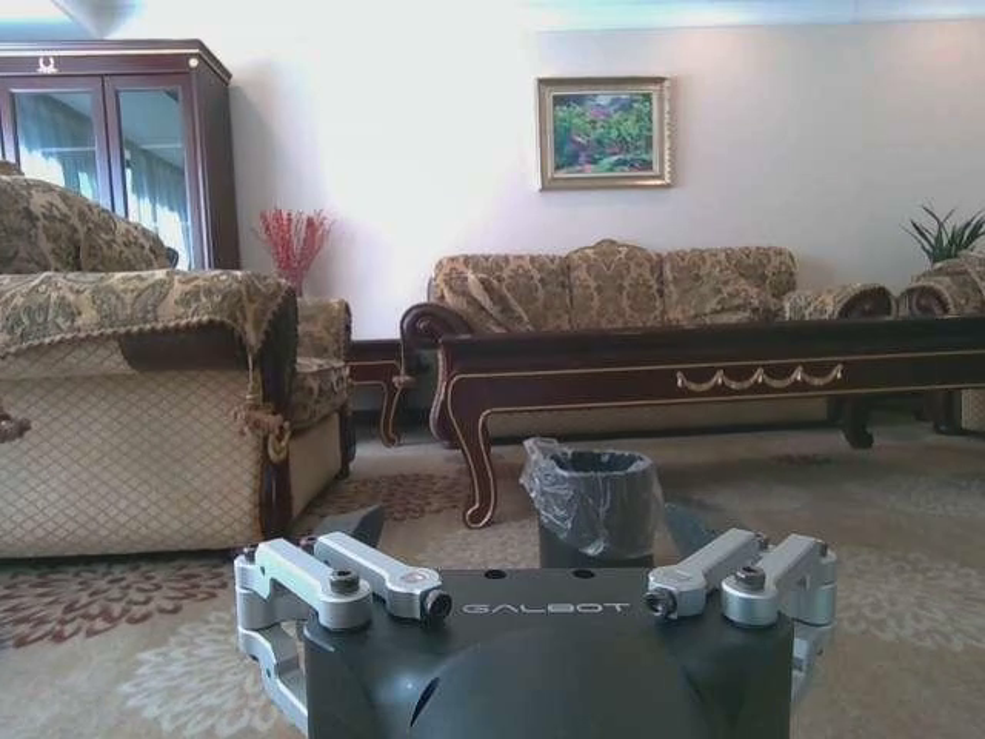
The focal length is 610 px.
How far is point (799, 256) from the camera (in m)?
3.723
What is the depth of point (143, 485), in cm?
135.4
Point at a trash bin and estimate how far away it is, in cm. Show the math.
Pixel: (596, 499)
Endpoints: (534, 502), (661, 502)
Size in pixels = 661 - 534 = 127 px
Actual size ≈ 22.8 cm
Distance from the camera = focal length · actual size / size in pixels = 610 · 22.8 / 127 = 109.5 cm
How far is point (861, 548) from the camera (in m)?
1.337
